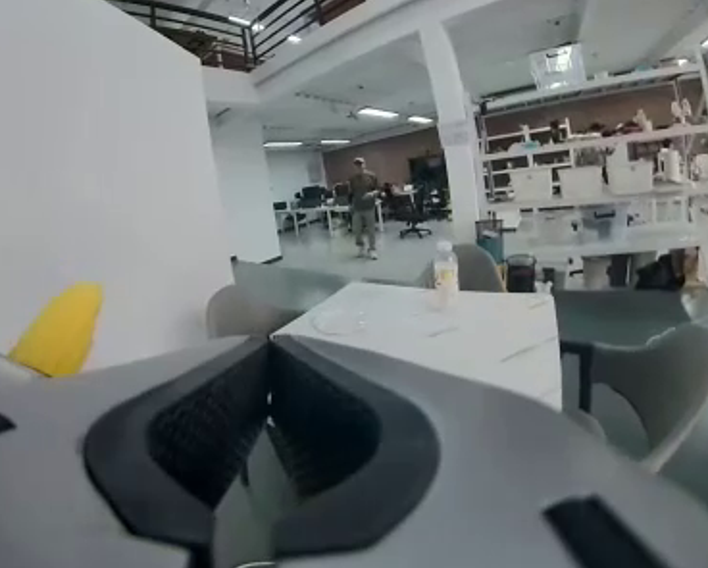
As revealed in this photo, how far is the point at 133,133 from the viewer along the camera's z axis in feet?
2.852

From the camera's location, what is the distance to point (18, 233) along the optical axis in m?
0.522

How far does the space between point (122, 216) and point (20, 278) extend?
1.494ft

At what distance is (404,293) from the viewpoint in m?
1.053

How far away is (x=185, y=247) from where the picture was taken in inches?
48.89

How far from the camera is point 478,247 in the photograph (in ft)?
4.097

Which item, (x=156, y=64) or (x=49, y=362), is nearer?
(x=49, y=362)

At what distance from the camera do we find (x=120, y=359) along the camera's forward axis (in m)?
0.945

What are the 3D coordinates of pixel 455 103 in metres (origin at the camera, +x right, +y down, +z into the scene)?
(0.922, -1.414, 2.152)

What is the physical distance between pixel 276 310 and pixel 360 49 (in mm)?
2681

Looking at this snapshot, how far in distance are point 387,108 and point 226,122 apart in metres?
2.915

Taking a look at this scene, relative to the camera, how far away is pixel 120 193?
0.856m

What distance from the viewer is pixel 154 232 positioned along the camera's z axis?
104.9 cm

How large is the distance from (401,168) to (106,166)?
5685mm

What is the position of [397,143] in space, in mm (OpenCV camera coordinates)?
(1002, -2785, 5623)

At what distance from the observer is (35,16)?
323 mm

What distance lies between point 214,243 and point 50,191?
889 mm

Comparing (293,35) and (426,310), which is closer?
(426,310)

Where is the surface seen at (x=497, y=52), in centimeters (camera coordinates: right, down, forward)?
(205.4, -271.1, 297.7)

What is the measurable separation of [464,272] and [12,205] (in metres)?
1.708

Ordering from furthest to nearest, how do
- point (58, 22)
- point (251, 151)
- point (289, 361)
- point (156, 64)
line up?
point (251, 151) → point (156, 64) → point (58, 22) → point (289, 361)

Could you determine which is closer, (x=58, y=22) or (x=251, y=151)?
(x=58, y=22)

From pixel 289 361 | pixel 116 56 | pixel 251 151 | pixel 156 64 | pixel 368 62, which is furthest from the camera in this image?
pixel 251 151
